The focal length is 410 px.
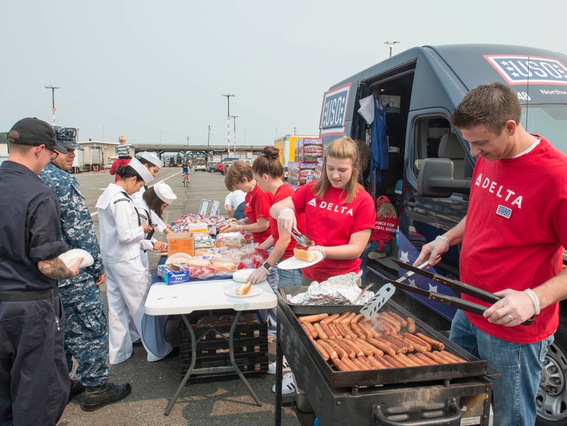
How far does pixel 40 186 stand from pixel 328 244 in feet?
6.28

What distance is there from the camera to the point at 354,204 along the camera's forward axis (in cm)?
295

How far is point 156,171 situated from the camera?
15.7 ft

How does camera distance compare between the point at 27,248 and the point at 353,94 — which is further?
the point at 353,94

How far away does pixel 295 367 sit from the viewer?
219 centimetres

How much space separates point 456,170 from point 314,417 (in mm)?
2737

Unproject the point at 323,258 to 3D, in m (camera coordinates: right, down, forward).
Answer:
(0.29, 0.33, 2.94)

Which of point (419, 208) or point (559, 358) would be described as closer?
point (559, 358)

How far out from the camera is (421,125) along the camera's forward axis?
4.25 m

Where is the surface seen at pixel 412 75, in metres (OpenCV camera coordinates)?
(1.73, -1.84, 5.40)

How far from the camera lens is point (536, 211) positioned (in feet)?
5.67

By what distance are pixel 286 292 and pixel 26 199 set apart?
1671mm

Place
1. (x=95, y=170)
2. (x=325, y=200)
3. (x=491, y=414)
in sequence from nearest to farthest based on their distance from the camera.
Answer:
(x=491, y=414), (x=325, y=200), (x=95, y=170)

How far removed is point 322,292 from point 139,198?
3.48 meters

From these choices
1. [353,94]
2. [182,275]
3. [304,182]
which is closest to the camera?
[182,275]

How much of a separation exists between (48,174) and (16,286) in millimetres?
1040

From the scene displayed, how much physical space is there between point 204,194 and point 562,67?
1930cm

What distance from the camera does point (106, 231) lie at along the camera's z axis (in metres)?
3.83

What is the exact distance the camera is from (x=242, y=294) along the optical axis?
320 centimetres

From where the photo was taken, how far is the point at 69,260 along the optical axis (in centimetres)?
255

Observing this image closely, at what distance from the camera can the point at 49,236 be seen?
2456 mm

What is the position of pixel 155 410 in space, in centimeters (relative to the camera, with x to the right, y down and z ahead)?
(-104, 160, 332)
